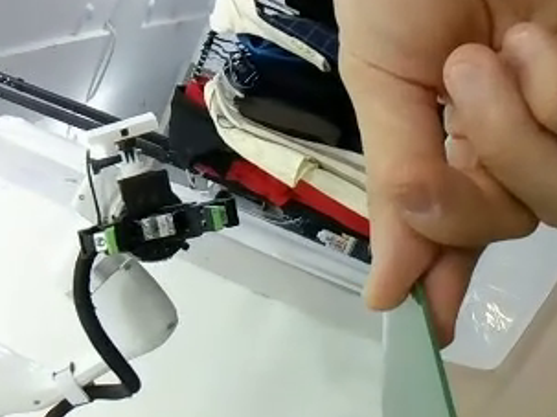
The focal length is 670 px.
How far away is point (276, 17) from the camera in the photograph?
1708mm

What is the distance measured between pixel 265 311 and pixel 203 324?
18.9cm

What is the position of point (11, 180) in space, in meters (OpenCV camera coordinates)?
(-0.783, -0.090, 1.840)

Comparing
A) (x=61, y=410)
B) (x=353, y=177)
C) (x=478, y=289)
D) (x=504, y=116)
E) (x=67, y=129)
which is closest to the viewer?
(x=504, y=116)

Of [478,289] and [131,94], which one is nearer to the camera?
[478,289]

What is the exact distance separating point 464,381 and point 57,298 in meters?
1.556

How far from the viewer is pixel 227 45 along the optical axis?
1.919 m

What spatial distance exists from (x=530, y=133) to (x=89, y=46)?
410.9 centimetres

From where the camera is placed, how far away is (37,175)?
1.931m

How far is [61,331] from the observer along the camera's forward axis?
1947 millimetres

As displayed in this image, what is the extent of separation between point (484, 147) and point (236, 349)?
5.800 ft

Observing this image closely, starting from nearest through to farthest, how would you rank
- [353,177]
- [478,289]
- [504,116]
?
[504,116]
[478,289]
[353,177]

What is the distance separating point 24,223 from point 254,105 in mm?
753

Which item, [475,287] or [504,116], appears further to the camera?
[475,287]

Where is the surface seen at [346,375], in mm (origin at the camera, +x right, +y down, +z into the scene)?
(190, 478, 1845)

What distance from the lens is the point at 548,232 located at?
1.600 ft

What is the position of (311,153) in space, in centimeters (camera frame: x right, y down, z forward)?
(8.9, -15.2, 181.3)

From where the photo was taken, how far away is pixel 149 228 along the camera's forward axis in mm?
628

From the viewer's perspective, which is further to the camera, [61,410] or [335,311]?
[335,311]

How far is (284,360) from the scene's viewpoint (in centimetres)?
186.1

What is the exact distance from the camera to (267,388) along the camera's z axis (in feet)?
6.189

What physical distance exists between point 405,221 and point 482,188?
0.078 ft

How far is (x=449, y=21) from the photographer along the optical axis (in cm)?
17.6
